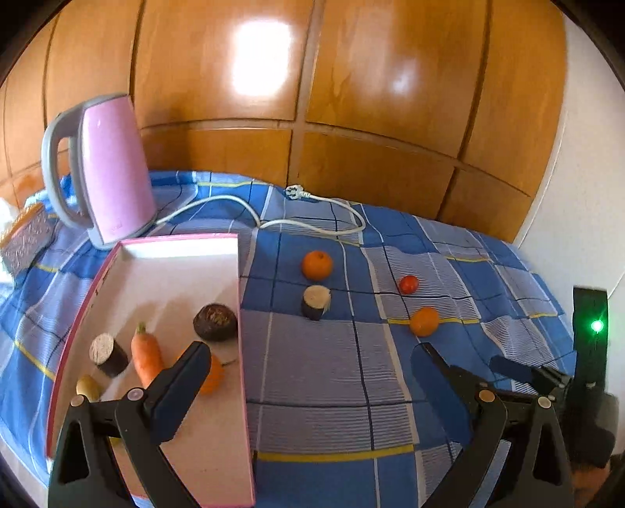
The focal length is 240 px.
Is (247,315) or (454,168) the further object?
(454,168)

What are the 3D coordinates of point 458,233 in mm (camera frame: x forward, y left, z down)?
(499, -357, -95)

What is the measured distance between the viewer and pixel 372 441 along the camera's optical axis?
6.32 inches

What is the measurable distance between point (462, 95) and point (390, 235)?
38.7cm

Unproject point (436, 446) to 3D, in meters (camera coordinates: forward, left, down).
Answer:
(0.154, -0.114, 0.159)

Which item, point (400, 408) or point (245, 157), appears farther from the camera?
point (245, 157)

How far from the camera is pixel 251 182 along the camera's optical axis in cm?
45.7

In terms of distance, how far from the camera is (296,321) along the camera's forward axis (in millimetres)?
256

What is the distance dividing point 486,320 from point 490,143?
1.473 feet

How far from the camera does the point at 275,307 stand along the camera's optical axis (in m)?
0.265

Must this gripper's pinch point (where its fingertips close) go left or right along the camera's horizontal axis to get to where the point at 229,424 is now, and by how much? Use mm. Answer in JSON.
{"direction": "left", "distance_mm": 64}

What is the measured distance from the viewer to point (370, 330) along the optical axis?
10.30 inches

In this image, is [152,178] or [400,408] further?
[152,178]

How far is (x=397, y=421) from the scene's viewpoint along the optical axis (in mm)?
177

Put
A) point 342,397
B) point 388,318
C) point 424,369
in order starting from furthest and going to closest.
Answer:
point 388,318, point 342,397, point 424,369

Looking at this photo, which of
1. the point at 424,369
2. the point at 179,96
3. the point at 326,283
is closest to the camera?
the point at 424,369

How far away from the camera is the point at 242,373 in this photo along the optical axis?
0.540ft

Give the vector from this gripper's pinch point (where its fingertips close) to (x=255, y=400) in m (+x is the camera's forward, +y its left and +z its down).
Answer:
(0.047, 0.046, 0.073)

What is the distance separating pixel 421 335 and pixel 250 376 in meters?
0.196

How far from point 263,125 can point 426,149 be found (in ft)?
1.164

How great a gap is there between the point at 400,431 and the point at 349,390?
0.064 m

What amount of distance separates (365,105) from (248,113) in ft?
0.750

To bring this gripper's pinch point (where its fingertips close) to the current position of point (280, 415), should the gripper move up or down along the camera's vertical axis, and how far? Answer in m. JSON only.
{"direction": "down", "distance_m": 0.083}

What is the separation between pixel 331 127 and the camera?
16.41 inches

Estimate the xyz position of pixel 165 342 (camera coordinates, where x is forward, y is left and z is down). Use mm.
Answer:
(199, 143, 69)

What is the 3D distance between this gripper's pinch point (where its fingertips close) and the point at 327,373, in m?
0.102

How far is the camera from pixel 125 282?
0.795 ft
